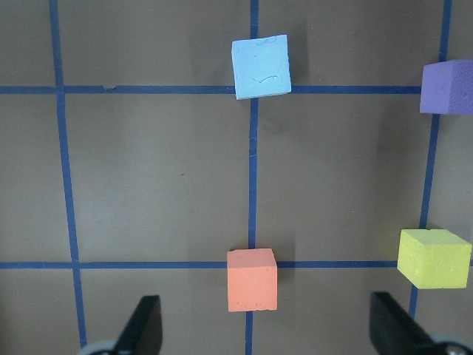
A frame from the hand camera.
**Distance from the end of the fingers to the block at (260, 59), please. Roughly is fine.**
276 millimetres

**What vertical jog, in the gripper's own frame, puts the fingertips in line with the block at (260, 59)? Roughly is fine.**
up: 159 millimetres

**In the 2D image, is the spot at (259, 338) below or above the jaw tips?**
below

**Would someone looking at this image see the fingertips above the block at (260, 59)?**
no

